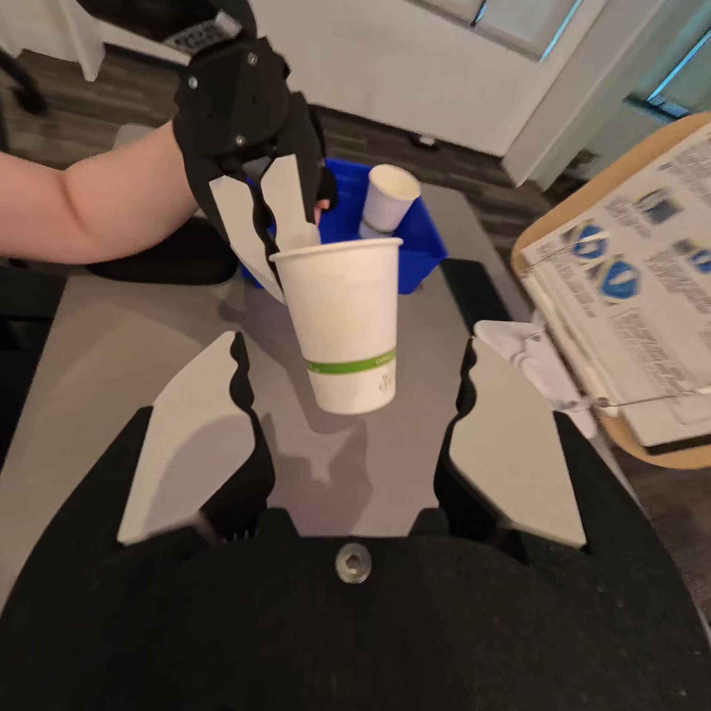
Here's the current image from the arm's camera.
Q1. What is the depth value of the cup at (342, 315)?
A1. The cup at (342, 315) sits about 18.0 cm away.

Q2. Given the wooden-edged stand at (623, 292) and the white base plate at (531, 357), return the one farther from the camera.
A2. That's the white base plate.

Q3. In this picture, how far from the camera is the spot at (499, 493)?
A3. Around 6.4 cm.

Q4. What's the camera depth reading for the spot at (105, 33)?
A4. It's about 188.9 cm away.

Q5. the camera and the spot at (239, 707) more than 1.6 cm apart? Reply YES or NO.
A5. YES.

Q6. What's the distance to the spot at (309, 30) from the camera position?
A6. Approximately 204.5 cm.

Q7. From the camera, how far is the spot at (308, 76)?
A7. 224.4 cm from the camera.

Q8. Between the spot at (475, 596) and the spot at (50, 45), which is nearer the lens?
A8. The closer one is the spot at (475, 596).

